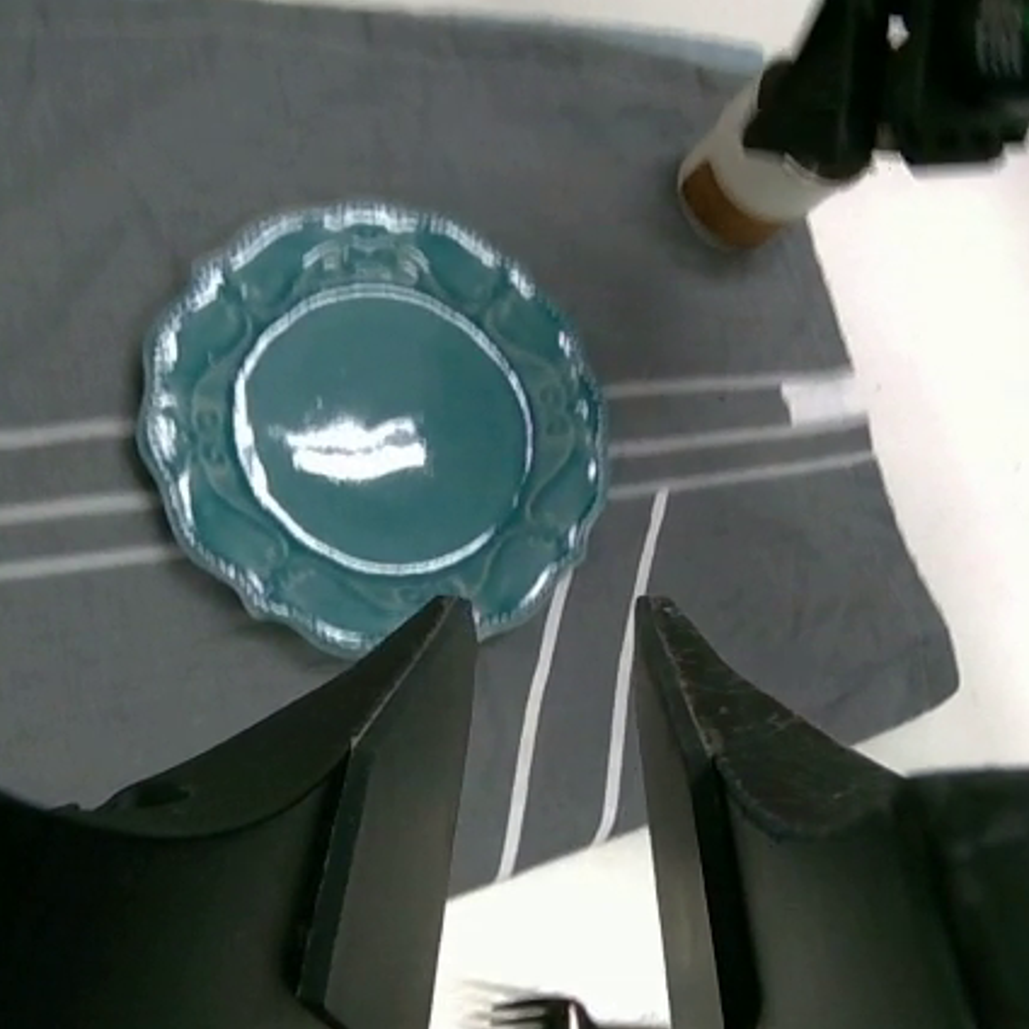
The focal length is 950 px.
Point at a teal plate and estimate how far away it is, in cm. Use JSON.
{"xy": [371, 424], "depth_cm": 42.1}
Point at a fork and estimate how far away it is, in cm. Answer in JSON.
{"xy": [533, 1027], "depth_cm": 40.1}
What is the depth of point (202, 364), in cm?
38.7
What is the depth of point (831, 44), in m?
0.359
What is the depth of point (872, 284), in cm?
59.9
